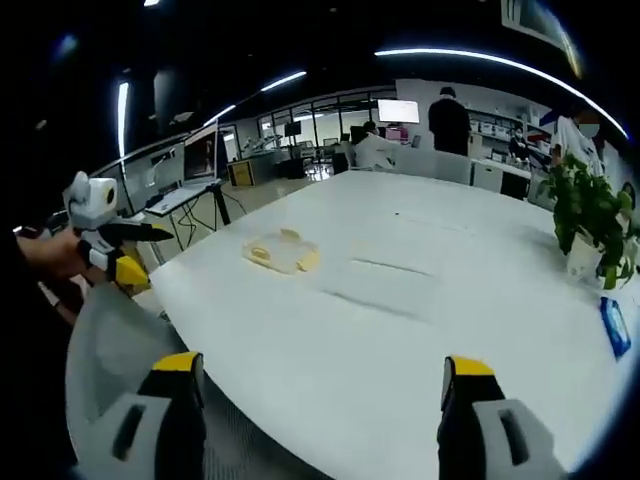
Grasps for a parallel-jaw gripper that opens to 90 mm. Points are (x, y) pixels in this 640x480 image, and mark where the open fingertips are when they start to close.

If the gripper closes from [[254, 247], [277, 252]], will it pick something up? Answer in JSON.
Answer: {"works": false, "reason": "misses"}

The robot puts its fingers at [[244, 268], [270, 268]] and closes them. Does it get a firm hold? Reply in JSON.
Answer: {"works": false, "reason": "misses"}

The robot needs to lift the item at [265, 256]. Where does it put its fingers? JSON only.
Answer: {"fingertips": [[249, 259], [275, 258]]}

